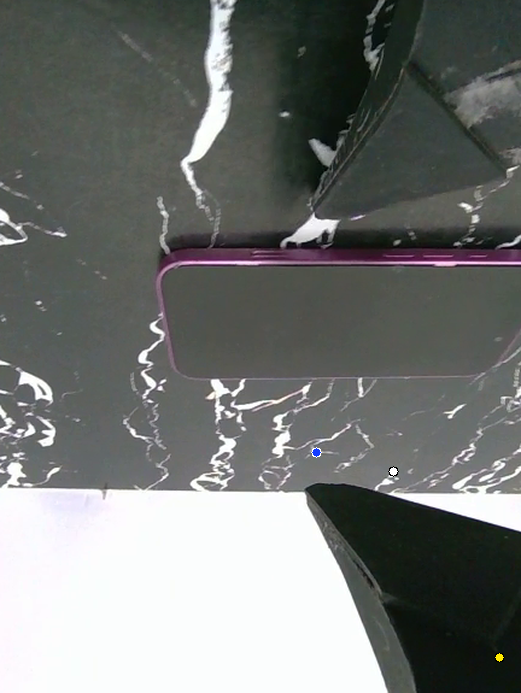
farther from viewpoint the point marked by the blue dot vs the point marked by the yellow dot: the point marked by the blue dot
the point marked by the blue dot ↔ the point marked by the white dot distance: 7.3 cm
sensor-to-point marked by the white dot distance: 34.0 cm
